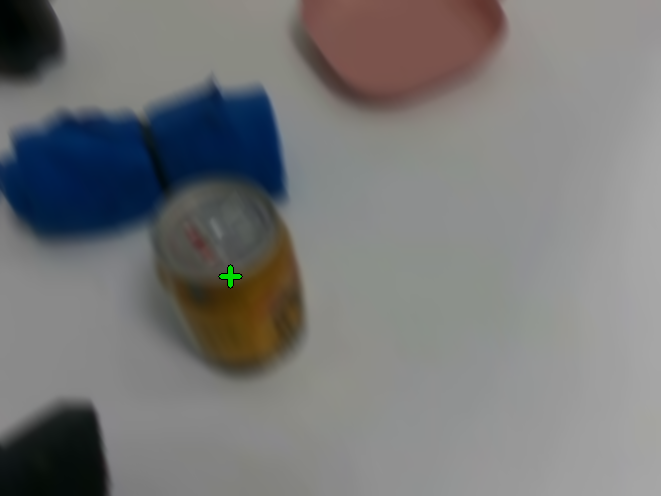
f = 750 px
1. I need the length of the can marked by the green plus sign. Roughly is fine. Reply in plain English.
The estimate for the length of the can marked by the green plus sign is 4 inches.
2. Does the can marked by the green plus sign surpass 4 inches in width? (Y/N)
N
